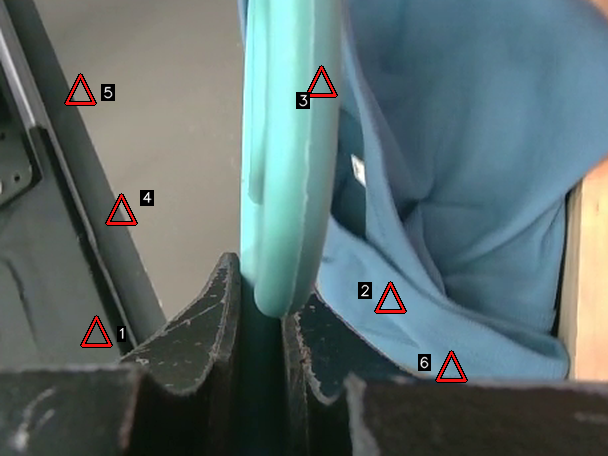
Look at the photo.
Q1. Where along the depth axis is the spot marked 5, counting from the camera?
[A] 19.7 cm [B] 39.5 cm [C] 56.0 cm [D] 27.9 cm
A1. [B]

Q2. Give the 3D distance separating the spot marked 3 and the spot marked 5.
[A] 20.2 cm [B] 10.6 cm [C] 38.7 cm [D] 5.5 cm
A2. [C]

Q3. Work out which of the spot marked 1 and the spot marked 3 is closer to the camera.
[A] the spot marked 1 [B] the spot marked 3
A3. [B]

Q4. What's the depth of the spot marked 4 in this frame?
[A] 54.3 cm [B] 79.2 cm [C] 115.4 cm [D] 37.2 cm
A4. [D]

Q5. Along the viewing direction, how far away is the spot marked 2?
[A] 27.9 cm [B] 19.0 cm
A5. [A]

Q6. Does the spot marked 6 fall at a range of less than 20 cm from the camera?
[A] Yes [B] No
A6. [B]

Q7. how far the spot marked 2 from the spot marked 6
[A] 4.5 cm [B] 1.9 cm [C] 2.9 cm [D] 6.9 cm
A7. [A]

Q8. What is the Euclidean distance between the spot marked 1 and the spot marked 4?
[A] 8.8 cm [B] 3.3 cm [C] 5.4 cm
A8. [A]

